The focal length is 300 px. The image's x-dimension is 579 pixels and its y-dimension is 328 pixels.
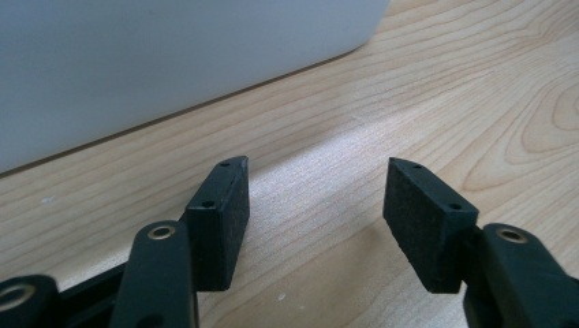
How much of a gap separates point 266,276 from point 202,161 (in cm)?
5.1

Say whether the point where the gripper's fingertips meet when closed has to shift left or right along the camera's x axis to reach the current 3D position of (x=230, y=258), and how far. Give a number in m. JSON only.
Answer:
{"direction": "left", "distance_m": 0.024}

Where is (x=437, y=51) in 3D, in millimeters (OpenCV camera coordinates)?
(88, -67, 175)

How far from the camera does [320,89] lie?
14.6 cm

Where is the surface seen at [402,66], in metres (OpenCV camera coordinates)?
(0.062, -0.054, 0.164)

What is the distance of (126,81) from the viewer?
0.098 metres

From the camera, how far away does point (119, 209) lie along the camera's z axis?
10.4 centimetres

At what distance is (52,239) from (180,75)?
0.228ft

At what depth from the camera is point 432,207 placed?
7.1 cm

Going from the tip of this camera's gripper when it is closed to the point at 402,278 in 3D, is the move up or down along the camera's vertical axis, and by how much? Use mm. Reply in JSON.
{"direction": "down", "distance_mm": 32}

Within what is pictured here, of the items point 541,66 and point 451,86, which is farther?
point 541,66

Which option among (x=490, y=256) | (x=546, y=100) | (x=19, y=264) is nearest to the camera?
(x=490, y=256)

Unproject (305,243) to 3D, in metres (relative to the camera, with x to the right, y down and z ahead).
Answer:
(0.005, 0.028, 0.106)

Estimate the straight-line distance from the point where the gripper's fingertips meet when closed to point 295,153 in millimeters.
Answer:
18

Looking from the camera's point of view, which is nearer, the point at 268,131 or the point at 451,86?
the point at 268,131

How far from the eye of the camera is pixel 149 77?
102 millimetres

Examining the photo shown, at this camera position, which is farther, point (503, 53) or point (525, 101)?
point (503, 53)

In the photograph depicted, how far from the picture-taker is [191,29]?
95 mm

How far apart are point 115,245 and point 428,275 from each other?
95mm

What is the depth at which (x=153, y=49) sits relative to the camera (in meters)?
0.094

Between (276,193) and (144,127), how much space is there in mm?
62

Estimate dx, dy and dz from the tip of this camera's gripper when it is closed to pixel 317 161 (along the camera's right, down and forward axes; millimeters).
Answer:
(2, -8, 11)

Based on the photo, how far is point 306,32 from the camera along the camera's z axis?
126 mm

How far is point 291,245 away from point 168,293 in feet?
0.194

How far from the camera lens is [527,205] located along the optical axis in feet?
0.412

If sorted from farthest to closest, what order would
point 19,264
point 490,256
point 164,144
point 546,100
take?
point 546,100
point 164,144
point 19,264
point 490,256

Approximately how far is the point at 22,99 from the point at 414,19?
20.4 cm
